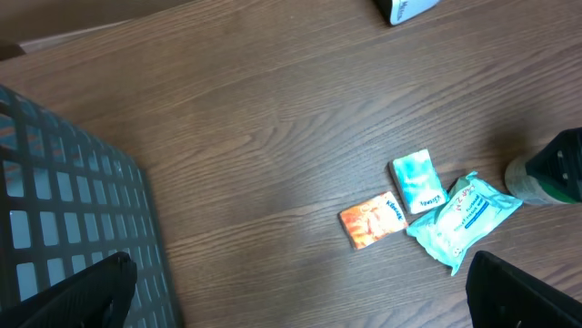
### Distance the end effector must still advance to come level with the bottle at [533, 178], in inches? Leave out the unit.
8.9

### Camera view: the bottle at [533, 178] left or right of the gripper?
right

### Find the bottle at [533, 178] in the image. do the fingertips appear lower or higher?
lower

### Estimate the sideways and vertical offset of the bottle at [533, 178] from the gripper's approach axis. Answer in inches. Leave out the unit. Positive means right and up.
(10.9, -3.5)

